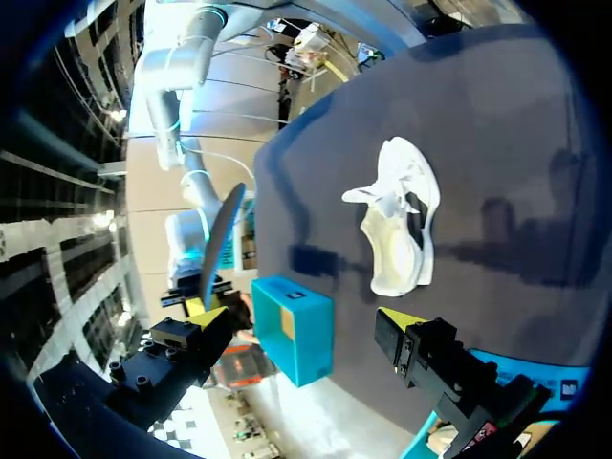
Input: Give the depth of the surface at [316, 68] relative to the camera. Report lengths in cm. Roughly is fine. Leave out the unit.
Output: 170
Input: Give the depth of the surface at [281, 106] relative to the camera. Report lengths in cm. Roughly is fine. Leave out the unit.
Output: 229
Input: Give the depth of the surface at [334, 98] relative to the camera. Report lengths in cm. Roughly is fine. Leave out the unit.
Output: 51
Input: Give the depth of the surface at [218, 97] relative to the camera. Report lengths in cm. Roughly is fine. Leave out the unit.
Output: 182
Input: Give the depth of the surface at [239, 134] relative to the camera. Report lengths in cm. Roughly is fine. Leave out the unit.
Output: 205
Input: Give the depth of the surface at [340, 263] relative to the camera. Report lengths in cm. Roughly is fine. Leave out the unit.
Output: 54
